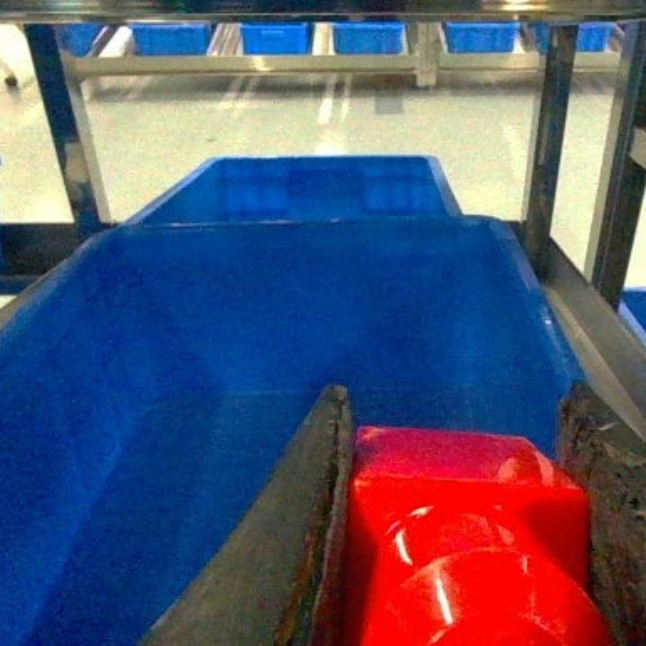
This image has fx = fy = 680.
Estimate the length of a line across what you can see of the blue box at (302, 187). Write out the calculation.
Physical size ≈ 33.9 cm
Edges: (167, 191), (447, 183)
Apparent size = √((447 - 167)² + (191 - 183)²) = 280 px
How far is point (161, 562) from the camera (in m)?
0.453
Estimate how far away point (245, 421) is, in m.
0.580
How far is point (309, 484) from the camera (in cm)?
7.4
